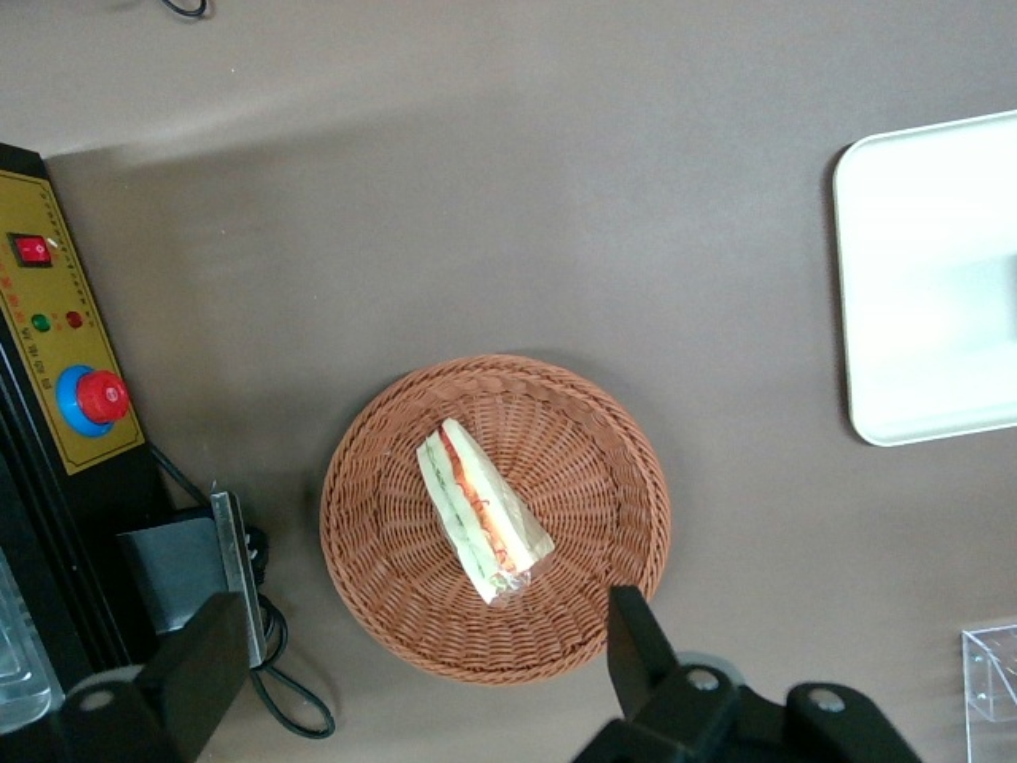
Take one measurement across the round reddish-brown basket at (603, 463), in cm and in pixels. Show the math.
True size ≈ 28.7 cm
Edges: (380, 641), (606, 394)
Size in the image = sqrt((606 - 380)^2 + (641 - 394)^2) = 335 px
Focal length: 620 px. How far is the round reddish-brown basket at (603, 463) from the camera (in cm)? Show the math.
Depth = focal length * true size / size in the image = 620 * 28.7 / 335 = 53.1 cm
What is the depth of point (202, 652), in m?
0.12
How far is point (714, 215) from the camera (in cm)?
51.5
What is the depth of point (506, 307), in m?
0.53
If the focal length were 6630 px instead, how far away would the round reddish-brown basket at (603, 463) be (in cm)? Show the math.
Depth = focal length * true size / size in the image = 6630 * 28.7 / 335 = 568.0 cm
